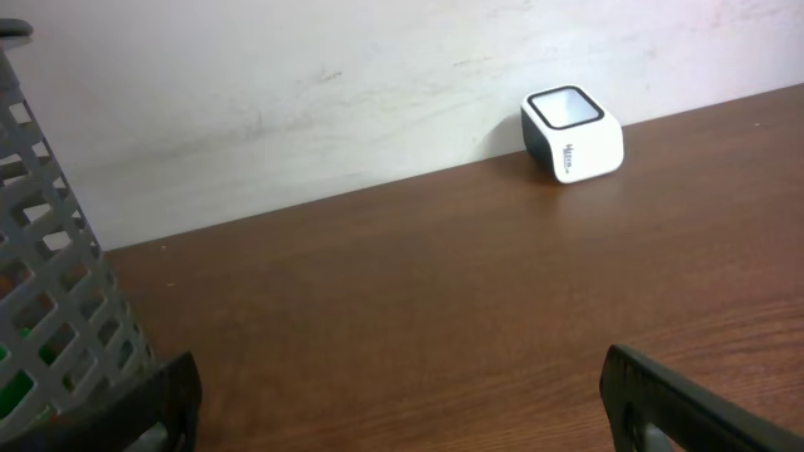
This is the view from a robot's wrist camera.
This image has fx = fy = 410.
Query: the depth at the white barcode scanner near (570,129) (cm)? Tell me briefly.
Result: 48.8 cm.
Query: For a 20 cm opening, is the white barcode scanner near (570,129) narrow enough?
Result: Yes
